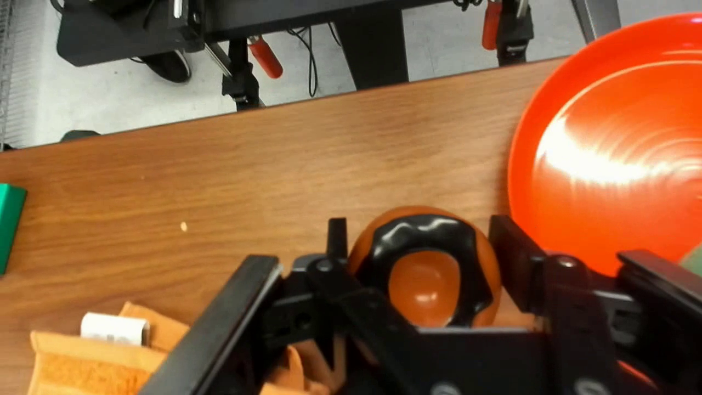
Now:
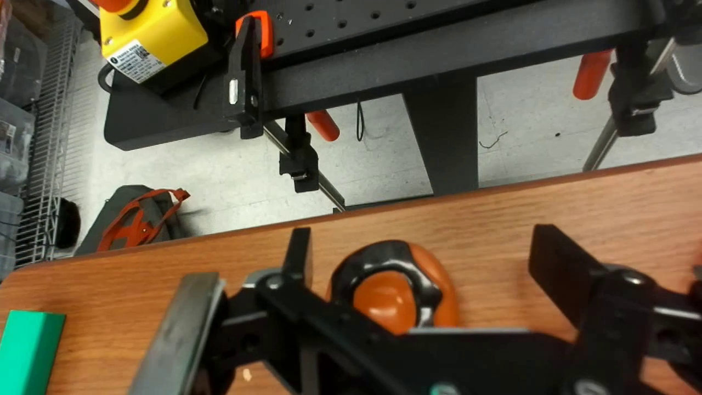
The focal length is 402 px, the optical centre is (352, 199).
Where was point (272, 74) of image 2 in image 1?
[215, 1]
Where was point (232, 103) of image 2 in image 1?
[177, 17]
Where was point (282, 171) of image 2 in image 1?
[224, 92]
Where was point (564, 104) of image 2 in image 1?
hidden
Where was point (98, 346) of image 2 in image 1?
[58, 213]
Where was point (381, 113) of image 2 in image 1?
[334, 72]
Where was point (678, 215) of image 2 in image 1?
[499, 104]
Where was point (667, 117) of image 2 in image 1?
hidden
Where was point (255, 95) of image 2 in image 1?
[198, 13]
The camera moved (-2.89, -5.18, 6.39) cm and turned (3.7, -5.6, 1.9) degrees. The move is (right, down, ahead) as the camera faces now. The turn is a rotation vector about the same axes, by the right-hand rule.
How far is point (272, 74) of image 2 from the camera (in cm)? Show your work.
In image 1: (215, 1)
Lens distortion: small
Corrected for the turn = (215, 1) rotated by (-3.7, 5.6, -1.9) degrees = (255, 41)
Parallax in y = 41 - 74 = -33 px
Pixels from centre = 41 - 199 = -158 px
Depth = (focal length * move down - pixels from centre * move ahead) / parallax = (402 * (-5.18) - (-158) * 6.39) / (-33) = (-2082.36 - (-1009.62)) / (-33) = -1072.74 / (-33) = 32.5 cm
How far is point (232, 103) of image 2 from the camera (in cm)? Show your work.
In image 1: (177, 17)
Lens distortion: small
Corrected for the turn = (177, 17) rotated by (-3.7, 5.6, -1.9) degrees = (221, 58)
Parallax in y = 58 - 103 = -45 px
Pixels from centre = 58 - 199 = -141 px
Depth = (focal length * move down - pixels from centre * move ahead) / parallax = (402 * (-5.18) - (-141) * 6.39) / (-45) = (-2082.36 - (-900.99)) / (-45) = -1181.37 / (-45) = 26.3 cm
